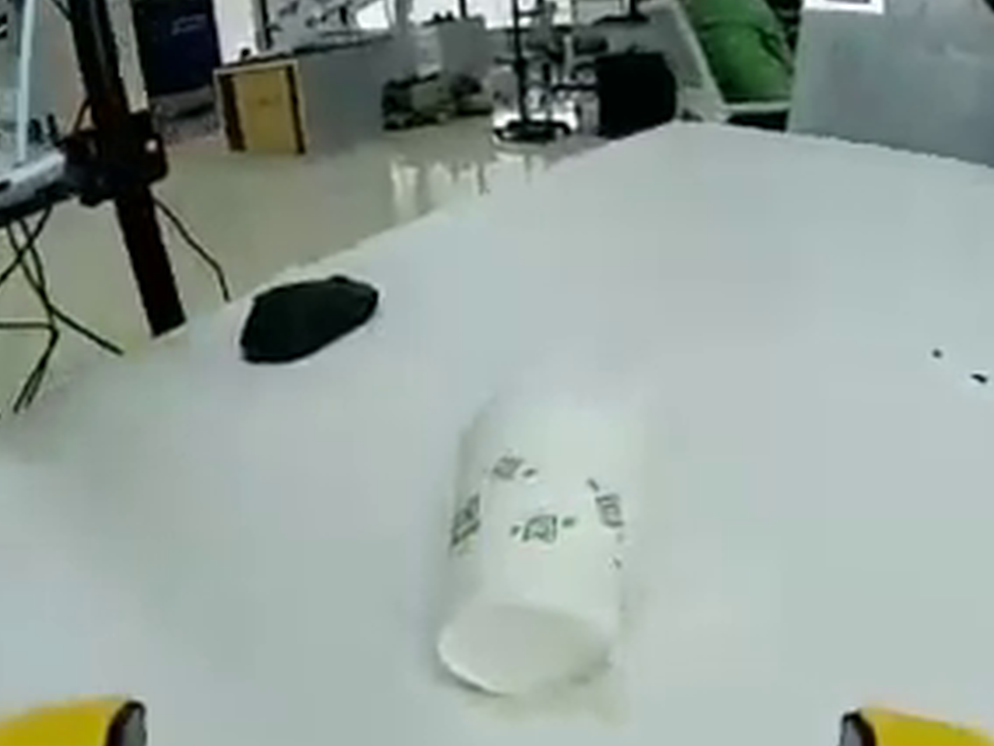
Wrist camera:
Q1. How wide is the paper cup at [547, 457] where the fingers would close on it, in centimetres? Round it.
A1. 5 centimeters

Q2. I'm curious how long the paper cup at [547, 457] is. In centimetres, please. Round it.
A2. 11 centimeters

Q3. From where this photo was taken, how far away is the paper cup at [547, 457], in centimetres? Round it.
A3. 24 centimeters

